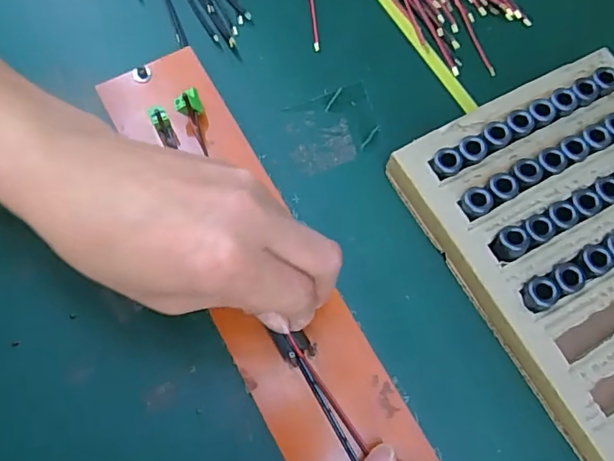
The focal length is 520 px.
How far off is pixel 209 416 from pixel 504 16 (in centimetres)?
35.3

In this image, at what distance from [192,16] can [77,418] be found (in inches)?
11.28

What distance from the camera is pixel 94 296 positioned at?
31.5 cm

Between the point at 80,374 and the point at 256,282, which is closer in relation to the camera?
the point at 256,282

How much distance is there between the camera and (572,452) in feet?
0.954

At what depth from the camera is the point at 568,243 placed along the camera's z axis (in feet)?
0.994

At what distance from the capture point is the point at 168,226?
0.209 metres

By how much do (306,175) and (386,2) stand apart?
0.157 metres

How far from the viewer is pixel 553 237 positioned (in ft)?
0.996

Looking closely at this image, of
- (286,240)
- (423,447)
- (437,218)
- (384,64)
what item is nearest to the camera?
(286,240)

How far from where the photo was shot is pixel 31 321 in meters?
0.311

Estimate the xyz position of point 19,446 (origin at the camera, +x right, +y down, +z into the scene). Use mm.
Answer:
(-159, 119, 288)

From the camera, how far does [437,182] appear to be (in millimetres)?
321

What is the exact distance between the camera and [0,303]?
31.3cm

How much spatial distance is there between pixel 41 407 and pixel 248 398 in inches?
4.57

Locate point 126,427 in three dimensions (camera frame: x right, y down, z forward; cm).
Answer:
(-10.1, 11.0, 29.2)

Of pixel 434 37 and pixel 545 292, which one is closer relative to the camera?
pixel 545 292

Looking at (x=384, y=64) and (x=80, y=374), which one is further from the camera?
(x=384, y=64)

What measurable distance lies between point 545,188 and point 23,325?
12.68 inches

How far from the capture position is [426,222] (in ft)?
1.053

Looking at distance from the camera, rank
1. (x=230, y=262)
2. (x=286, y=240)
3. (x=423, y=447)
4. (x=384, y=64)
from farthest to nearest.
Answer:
1. (x=384, y=64)
2. (x=423, y=447)
3. (x=286, y=240)
4. (x=230, y=262)

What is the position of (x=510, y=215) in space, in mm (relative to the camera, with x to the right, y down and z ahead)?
(120, -9, 309)

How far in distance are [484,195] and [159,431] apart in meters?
0.230
